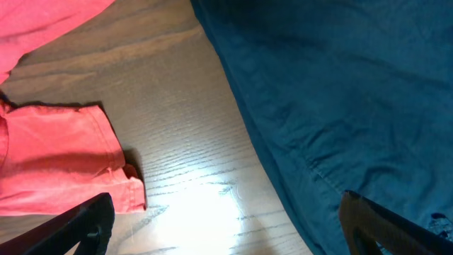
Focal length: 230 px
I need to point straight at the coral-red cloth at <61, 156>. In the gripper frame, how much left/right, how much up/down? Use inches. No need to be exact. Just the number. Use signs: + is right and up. (-8, -3)
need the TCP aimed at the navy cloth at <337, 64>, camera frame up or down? up
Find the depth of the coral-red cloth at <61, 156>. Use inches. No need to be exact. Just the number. 11
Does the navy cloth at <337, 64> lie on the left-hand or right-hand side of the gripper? right
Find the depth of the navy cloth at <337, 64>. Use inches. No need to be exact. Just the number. 10
